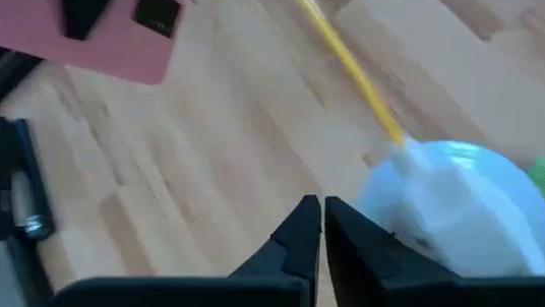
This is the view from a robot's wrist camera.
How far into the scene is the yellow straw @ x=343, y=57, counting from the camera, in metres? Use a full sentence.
Relative to the camera, the yellow straw @ x=343, y=57 sits at a depth of 0.296 m.

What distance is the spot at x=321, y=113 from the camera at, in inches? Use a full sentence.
The z-distance from the camera to the spot at x=321, y=113 is 11.7 in.

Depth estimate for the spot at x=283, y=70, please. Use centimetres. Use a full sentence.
The spot at x=283, y=70 is at a depth of 31.6 cm.

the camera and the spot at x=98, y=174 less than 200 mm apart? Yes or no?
no

